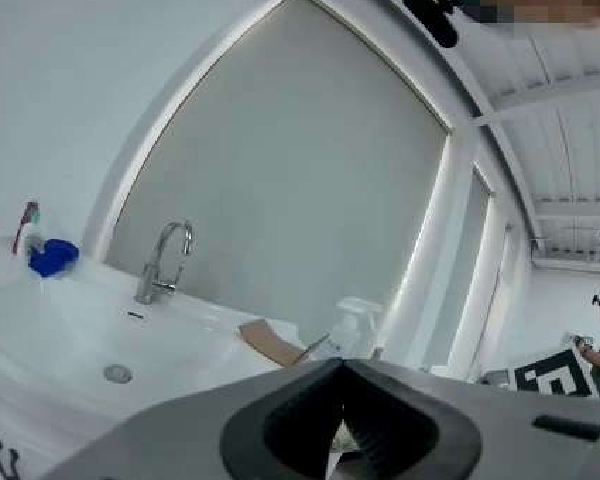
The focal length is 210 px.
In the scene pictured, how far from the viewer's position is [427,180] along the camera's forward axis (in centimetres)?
134.6

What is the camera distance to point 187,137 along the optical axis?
792mm

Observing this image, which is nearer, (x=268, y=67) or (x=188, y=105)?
(x=188, y=105)

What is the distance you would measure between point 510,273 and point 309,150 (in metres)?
2.909

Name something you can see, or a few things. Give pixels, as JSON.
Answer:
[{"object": "sink", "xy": [76, 339]}]

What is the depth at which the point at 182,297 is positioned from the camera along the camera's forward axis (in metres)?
0.644

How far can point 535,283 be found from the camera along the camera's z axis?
2055mm

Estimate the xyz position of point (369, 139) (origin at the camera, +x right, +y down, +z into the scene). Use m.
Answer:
(0.379, -0.592, 1.127)

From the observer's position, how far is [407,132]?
4.097ft

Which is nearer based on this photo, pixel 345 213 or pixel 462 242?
pixel 345 213

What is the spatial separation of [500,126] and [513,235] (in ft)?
5.611

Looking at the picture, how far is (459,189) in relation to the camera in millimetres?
1258

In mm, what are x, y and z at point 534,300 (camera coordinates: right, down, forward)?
(3565, 892, 1981)

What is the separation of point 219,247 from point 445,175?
159.2 cm

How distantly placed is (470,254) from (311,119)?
6.145 feet

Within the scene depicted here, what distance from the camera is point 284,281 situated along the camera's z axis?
3.196 feet

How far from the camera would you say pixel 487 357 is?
5.678 ft

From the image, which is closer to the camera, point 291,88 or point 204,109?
point 204,109
